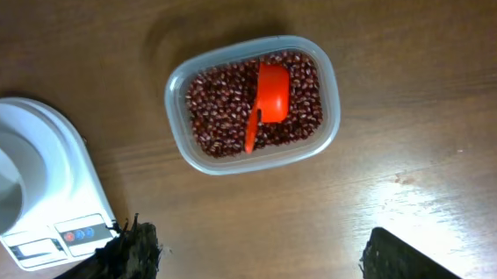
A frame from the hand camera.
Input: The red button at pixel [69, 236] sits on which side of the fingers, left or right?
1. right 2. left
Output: 2.
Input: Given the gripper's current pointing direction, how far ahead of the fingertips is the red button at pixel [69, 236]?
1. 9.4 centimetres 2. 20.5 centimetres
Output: 2.
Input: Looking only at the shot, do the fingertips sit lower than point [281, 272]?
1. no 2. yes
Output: 1.
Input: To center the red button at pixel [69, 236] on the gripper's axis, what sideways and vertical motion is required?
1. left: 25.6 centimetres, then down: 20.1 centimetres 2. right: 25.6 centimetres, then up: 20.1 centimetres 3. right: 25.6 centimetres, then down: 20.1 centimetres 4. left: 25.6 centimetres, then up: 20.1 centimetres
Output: 1.
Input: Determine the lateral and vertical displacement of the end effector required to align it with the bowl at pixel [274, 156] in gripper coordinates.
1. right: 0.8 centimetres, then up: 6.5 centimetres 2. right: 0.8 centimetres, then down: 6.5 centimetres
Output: 2.
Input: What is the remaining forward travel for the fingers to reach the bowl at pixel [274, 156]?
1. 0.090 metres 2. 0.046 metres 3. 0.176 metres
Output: 3.
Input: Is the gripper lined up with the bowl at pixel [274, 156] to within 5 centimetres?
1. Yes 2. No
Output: 2.
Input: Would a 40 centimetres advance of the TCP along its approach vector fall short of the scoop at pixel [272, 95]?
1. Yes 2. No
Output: 2.
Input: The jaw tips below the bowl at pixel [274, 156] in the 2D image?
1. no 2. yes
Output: 2.
